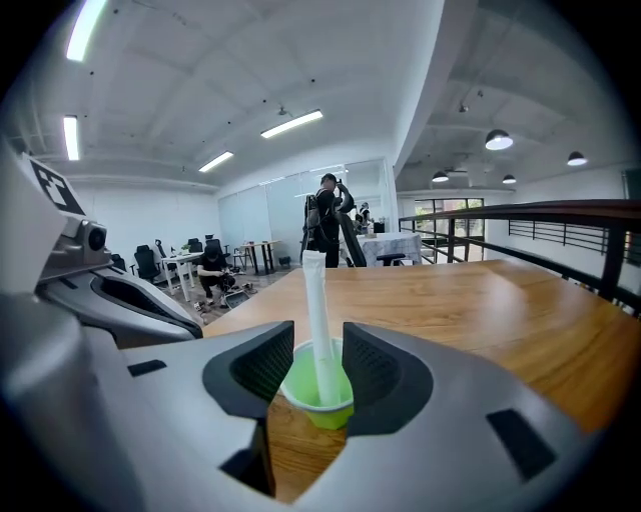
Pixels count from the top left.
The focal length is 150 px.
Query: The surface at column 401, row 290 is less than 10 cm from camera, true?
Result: no
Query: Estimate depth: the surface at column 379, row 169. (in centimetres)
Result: 324.8 cm
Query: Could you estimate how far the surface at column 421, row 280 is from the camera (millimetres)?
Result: 397 mm
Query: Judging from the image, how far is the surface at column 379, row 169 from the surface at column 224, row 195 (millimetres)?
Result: 4853 mm
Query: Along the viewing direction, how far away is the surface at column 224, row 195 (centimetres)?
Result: 450.7 cm
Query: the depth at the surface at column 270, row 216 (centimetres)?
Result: 405.8 cm
